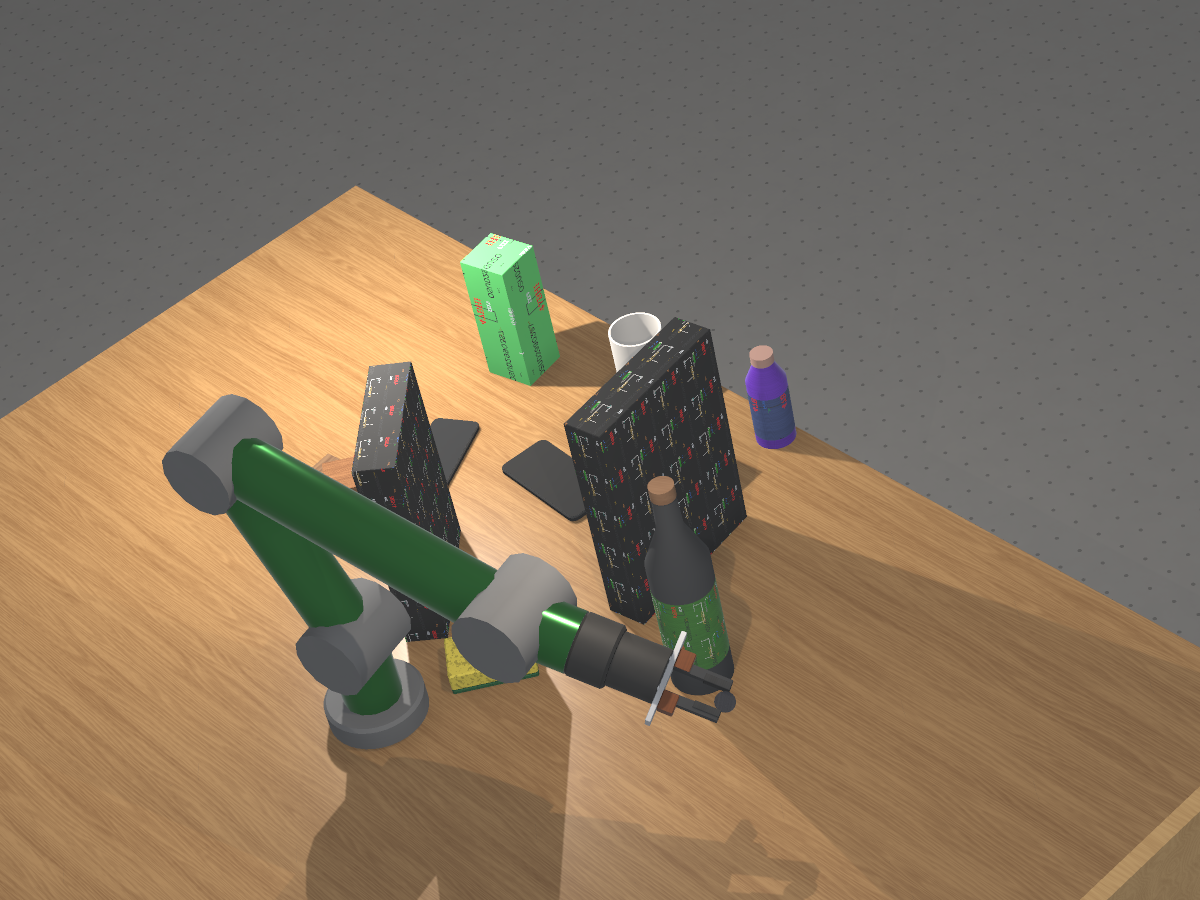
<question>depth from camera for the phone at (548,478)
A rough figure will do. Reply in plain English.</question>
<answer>Roughly 344 cm.</answer>
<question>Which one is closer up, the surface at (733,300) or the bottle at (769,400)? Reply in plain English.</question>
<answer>The bottle at (769,400) sits closer.</answer>
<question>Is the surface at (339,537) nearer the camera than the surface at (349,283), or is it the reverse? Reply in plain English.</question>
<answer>Looks like the surface at (339,537).</answer>
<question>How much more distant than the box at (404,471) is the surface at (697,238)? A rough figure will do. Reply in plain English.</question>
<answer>About 169 cm further away.</answer>
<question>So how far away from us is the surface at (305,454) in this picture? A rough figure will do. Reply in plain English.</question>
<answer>Close to 358 cm.</answer>
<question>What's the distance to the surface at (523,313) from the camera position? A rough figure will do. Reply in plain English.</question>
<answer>It's roughly 354 cm from the lens.</answer>
